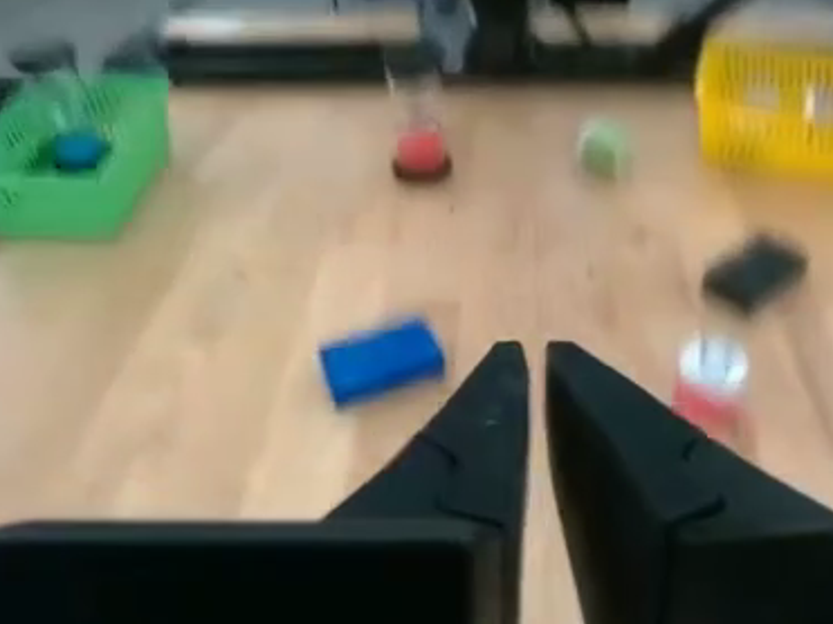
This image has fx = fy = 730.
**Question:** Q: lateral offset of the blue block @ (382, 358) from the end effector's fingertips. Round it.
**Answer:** 5 cm left

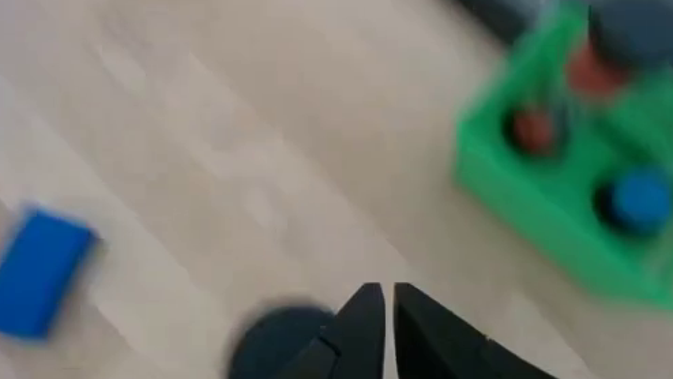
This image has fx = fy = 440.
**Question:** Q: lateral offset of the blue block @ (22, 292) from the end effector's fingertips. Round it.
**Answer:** 17 cm left

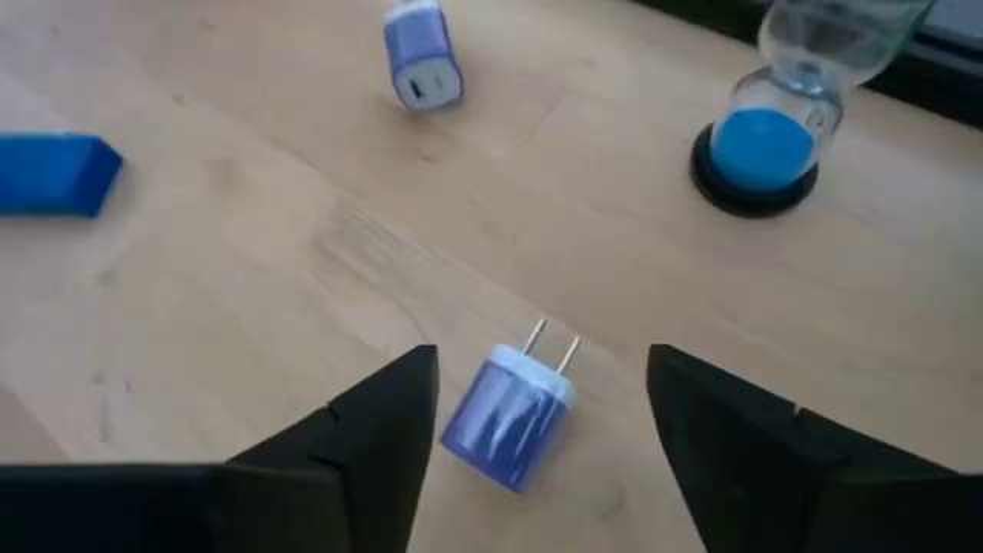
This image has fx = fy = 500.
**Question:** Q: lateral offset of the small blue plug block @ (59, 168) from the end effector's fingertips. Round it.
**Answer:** 20 cm left

